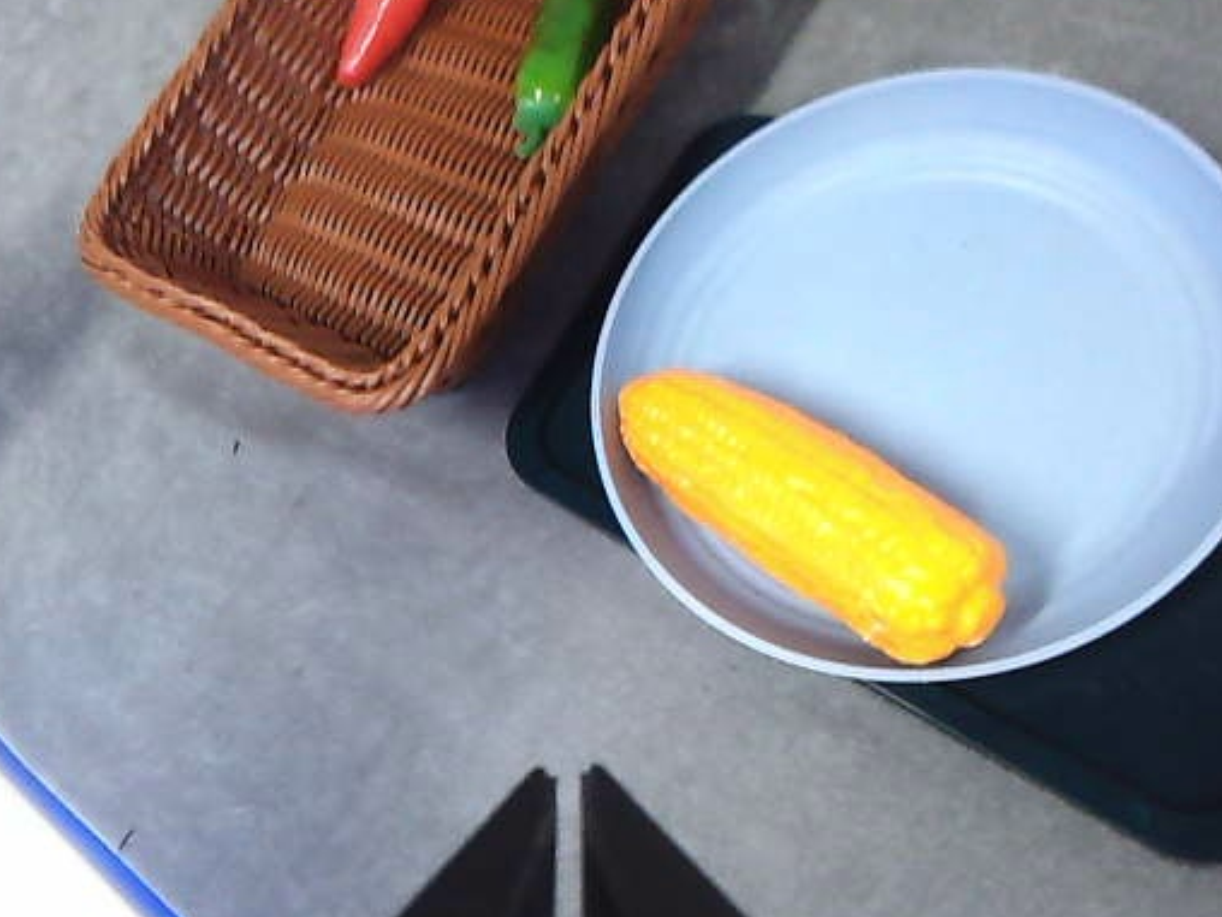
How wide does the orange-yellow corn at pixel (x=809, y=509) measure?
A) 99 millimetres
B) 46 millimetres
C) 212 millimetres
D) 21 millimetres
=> B
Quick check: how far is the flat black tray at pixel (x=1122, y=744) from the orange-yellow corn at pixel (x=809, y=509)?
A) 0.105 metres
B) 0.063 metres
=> A
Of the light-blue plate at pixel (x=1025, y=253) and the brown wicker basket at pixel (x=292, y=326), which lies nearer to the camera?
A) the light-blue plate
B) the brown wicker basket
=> A
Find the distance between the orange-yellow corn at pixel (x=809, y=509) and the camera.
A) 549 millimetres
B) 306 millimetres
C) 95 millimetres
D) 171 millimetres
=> B
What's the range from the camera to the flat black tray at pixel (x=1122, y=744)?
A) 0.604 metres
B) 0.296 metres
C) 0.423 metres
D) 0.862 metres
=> B
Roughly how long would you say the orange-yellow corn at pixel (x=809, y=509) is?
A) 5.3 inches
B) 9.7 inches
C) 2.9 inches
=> A
